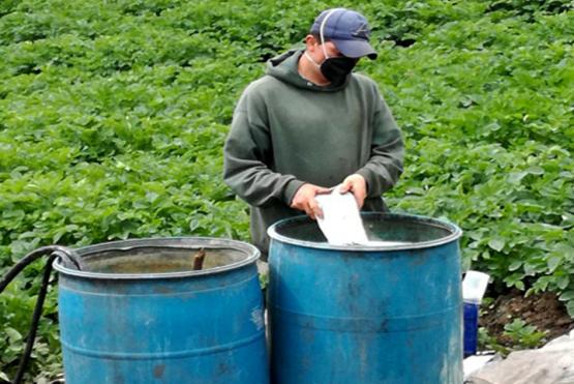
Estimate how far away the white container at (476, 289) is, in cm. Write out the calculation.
Edges: (479, 271), (469, 303)
Actual size ≈ 14.6 cm
Size in pixels = √((479 - 469)² + (303 - 271)²) = 34 px
Focal length ≈ 1970 px
Distance = focal length · actual size / size in pixels = 1970 · 14.6 / 34 = 845.9 cm
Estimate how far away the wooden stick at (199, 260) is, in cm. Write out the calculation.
Edges: (201, 248), (196, 270)
Actual size ≈ 7.6 cm
Size in pixels = √((201 - 196)² + (270 - 248)²) = 23 px
Distance = focal length · actual size / size in pixels = 1970 · 7.6 / 23 = 651.0 cm
